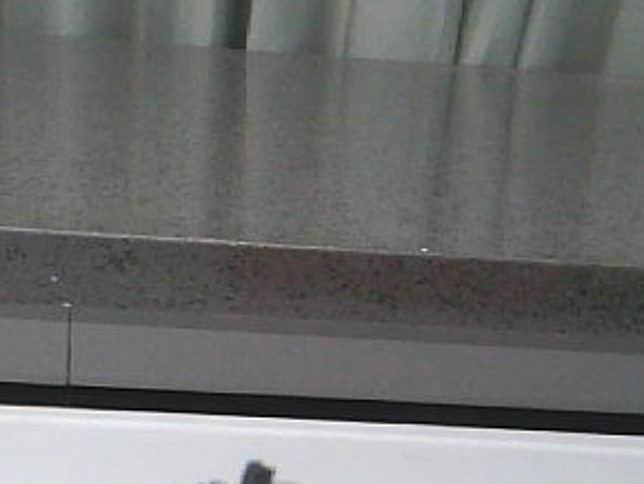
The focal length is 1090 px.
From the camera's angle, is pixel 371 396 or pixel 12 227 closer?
pixel 12 227

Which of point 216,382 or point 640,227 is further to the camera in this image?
point 640,227

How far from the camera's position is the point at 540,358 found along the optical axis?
0.590 metres

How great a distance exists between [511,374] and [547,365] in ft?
0.062

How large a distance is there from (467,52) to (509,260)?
66.4 cm

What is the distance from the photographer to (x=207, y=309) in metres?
0.550

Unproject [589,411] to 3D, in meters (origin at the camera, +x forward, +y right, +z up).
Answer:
(0.607, 0.145, -0.093)

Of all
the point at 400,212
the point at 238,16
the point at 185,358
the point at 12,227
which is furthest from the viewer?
the point at 238,16

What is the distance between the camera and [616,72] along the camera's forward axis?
122.1cm

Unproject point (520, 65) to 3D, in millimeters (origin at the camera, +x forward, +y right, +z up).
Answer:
(1202, 210, 187)

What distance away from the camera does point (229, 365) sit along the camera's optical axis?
0.574 m

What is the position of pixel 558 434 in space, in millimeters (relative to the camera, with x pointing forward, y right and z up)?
(594, 127, -104)

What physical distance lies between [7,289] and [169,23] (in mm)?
643

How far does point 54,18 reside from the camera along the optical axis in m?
1.112

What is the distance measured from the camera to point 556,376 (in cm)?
59.5

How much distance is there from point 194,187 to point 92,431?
6.39 inches

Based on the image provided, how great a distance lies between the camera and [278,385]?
0.582 m

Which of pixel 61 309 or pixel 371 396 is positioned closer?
pixel 61 309

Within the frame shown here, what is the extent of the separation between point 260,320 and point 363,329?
0.054 meters

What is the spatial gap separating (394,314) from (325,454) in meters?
0.079

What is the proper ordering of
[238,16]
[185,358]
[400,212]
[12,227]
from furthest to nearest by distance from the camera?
[238,16], [400,212], [185,358], [12,227]

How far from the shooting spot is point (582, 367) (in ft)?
1.953

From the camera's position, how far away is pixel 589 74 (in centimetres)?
119.6
